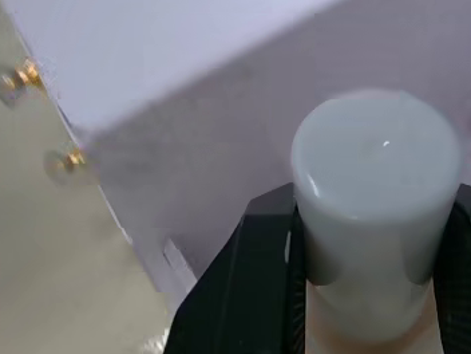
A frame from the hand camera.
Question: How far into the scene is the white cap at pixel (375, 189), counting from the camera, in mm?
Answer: 74

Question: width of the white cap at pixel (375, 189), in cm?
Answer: 2.1

